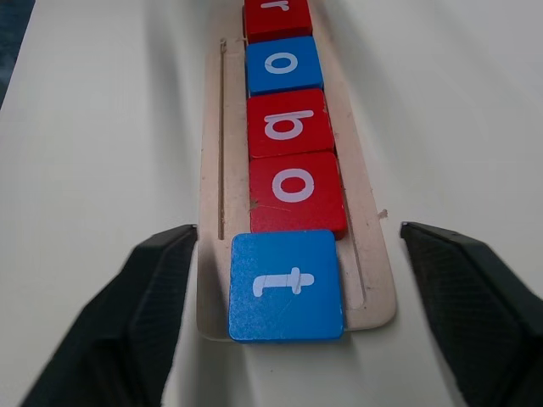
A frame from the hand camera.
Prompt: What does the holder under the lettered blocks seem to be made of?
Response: Light-colored wood

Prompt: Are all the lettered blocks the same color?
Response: No, they aren't.

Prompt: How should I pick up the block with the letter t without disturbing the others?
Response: Grip it gently by its left and right sides and lift it straight up.

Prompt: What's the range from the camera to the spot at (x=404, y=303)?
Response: 4.0 inches.

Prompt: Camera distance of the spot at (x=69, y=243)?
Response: 5.1 inches.

